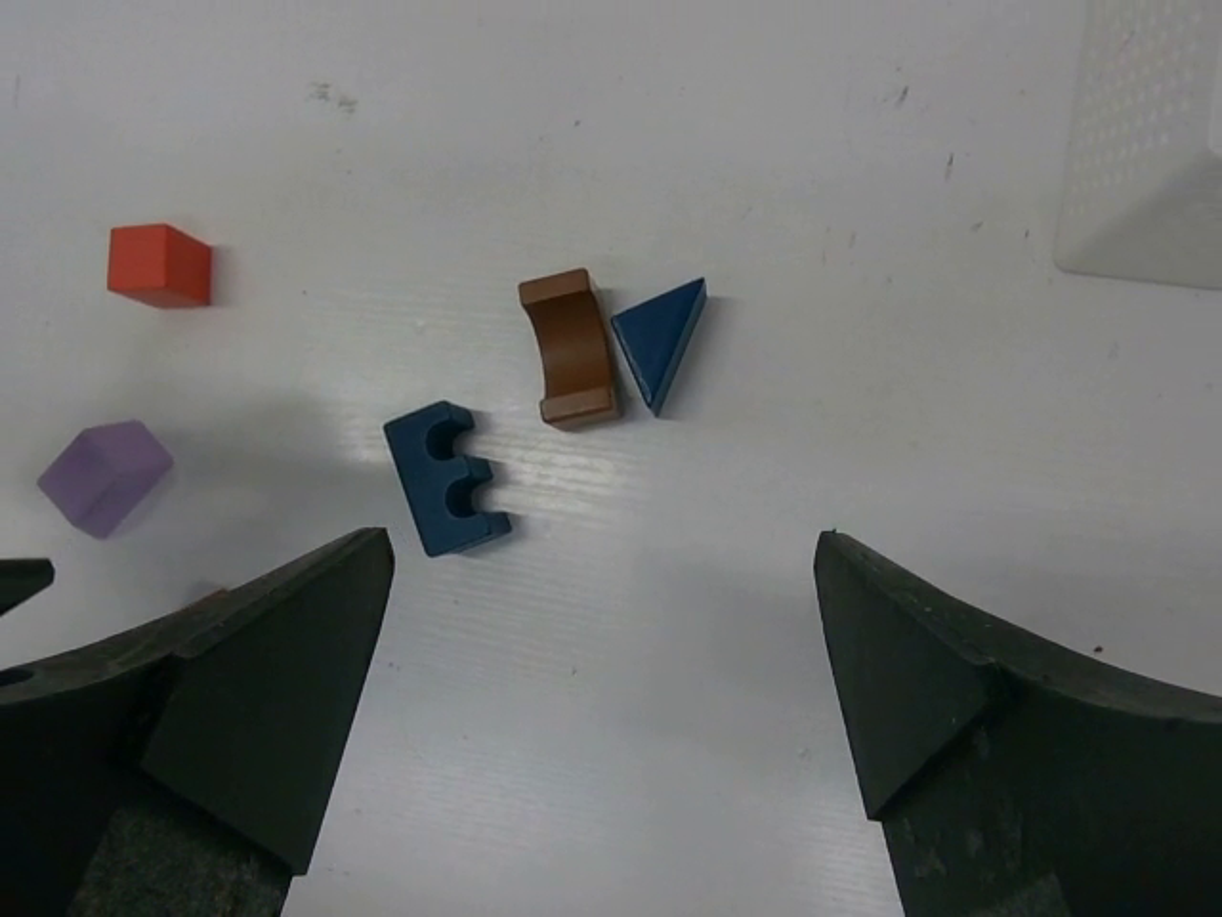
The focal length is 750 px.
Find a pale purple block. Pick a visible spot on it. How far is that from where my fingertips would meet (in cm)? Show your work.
Where the fingertips would meet: pixel (598, 549), depth ≈ 14.9 cm
Pale purple block: pixel (111, 463), depth ≈ 33.0 cm
Forward = object depth - fingertip depth = 33.0 - 14.9 = 18.1 cm
Right of the fingertips ≈ -22.4 cm
Down from the fingertips ≈ -1.5 cm
Straight-line distance = sqrt(forward^2 + right^2 + down^2) = sqrt(18.1^2 + (-22.4)^2 + (-1.5)^2) = 28.8 cm
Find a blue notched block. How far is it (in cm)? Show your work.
Pixel: (440, 478)
Edge pixels: (422, 410), (471, 547)
Span in pixels = sqrt((471 - 422)^2 + (547 - 410)^2) = 145 px
Physical span ≈ 5.9 cm
Depth = focal length * physical span / span in pixels = 750 * 5.9 / 145 = 30.5 cm
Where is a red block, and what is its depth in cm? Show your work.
Pixel: (159, 266)
Edge pixels: (159, 224), (159, 306)
Span in pixels = 306 - 224 = 82 px
Physical span ≈ 3.8 cm
Depth = focal length * physical span / span in pixels = 750 * 3.8 / 82 = 34.8 cm
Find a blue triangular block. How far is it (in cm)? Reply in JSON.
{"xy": [655, 329], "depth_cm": 29.6}
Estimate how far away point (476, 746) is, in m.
0.323
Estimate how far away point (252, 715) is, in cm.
9.7
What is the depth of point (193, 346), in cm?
35.4
